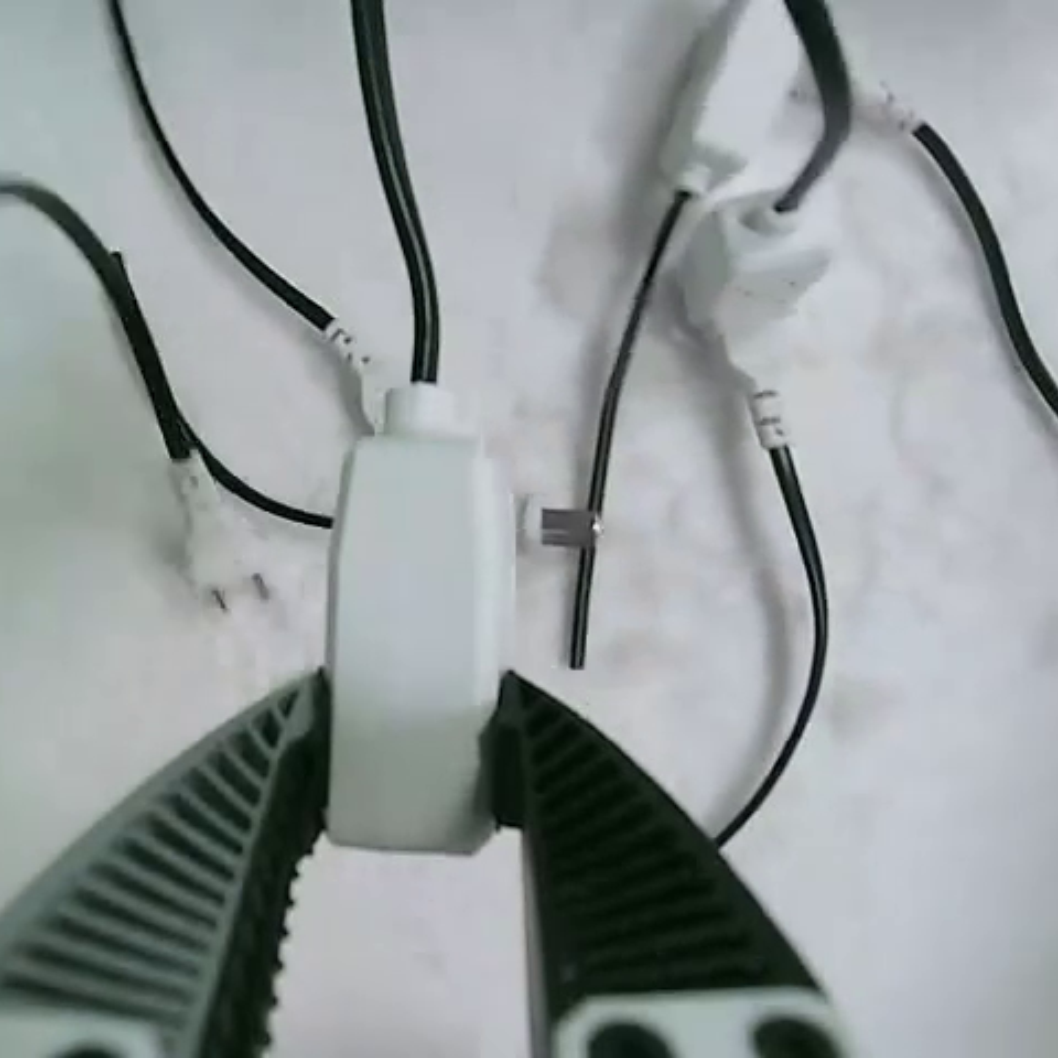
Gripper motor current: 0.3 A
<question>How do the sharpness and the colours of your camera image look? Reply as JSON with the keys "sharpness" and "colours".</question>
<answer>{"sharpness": "somewhat soft", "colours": "muted"}</answer>
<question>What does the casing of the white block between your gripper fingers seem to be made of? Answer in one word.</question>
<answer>Plastic</answer>
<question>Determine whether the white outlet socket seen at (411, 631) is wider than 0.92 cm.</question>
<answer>Yes</answer>
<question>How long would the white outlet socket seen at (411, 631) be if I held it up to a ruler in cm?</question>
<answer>6.0</answer>
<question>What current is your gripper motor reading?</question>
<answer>My gripper motor current reads 0.3 A.</answer>
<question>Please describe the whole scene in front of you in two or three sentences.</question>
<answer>My two dark, ribbed gripper fingers are on either side of a white block with a black cable coming out of its top. Around it, several black cables with white plugs and other white blocks are spread over a pale surface. One plug on the left has its two metal prongs showing.</answer>
